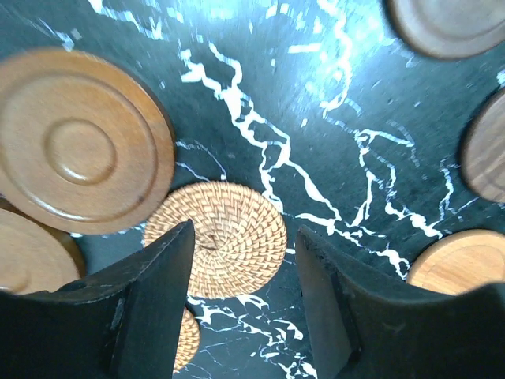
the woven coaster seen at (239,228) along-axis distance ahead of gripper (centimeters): 3
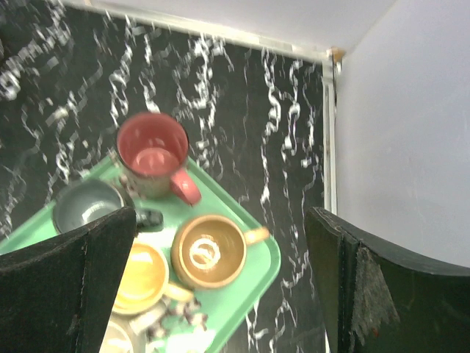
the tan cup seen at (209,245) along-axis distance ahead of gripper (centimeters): 11
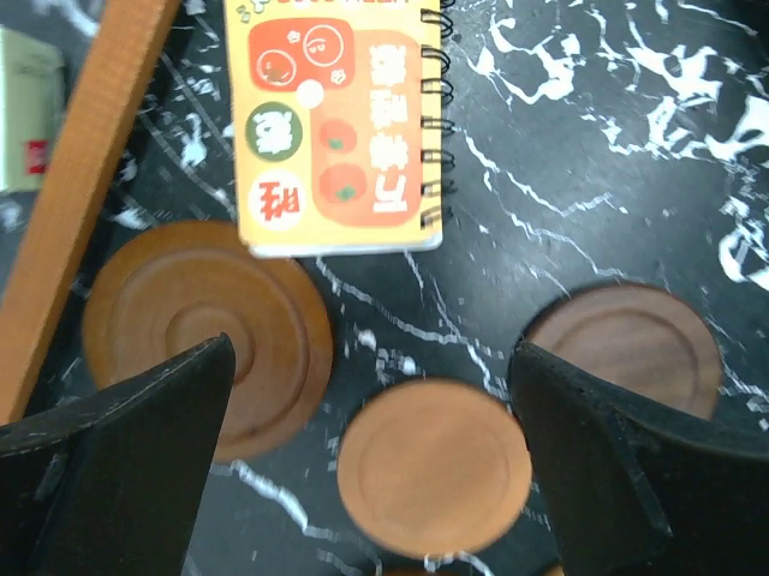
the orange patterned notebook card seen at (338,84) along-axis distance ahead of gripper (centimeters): 9
